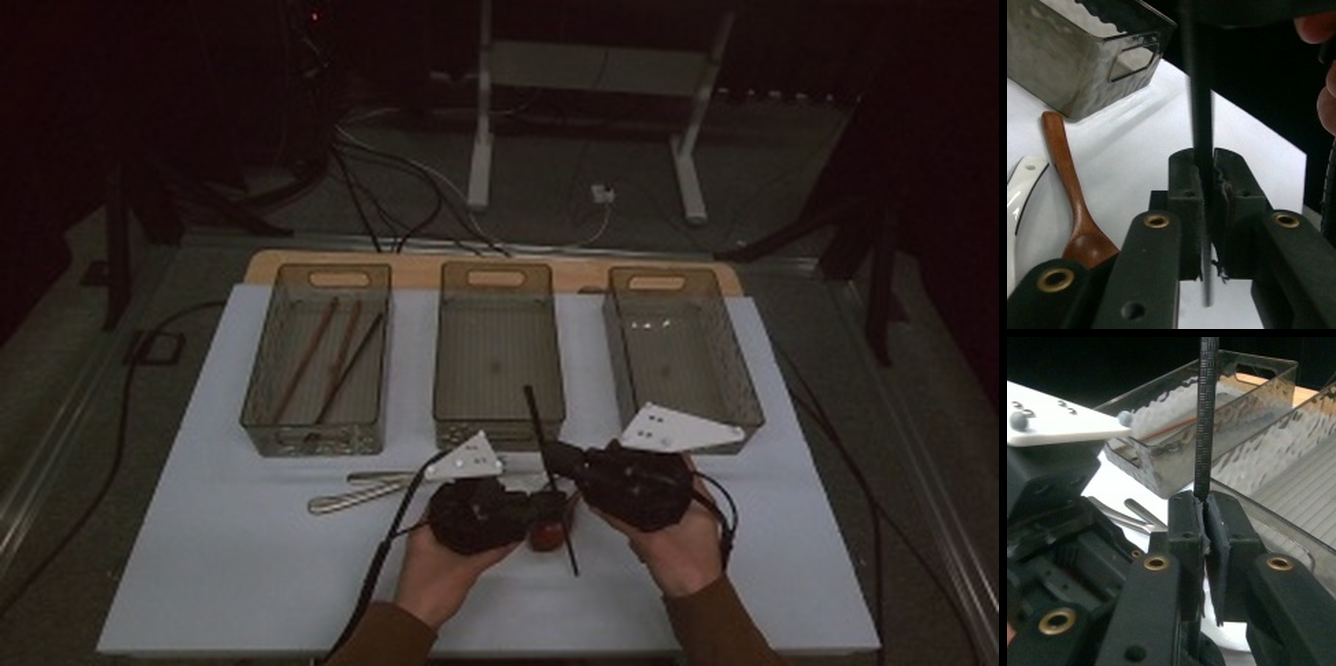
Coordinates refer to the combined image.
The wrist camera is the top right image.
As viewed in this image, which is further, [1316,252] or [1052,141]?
[1052,141]

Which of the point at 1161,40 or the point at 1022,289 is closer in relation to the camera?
the point at 1022,289

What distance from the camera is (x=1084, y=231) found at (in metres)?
0.173

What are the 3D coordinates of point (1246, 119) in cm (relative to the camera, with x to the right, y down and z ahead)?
(10.6, -6.3, 42.0)

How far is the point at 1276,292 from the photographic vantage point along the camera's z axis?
0.219ft

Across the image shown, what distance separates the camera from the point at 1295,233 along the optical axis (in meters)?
0.066

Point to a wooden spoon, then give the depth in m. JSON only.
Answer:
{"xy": [1072, 185], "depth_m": 0.195}

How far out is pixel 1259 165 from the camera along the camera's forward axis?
13.66 inches

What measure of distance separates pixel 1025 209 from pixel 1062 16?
134 millimetres

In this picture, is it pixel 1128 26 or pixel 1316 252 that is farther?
pixel 1128 26

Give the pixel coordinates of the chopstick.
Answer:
(1200, 129)

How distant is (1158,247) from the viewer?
0.203 ft

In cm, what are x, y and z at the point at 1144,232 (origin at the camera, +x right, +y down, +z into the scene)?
(-0.6, 1.5, 6.7)

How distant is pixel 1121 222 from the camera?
0.670 feet

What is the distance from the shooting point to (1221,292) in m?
0.199

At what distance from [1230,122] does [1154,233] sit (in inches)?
13.52

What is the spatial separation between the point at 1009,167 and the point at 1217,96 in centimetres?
30.8

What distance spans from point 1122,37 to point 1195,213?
0.199m

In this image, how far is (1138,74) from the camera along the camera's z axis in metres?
0.311
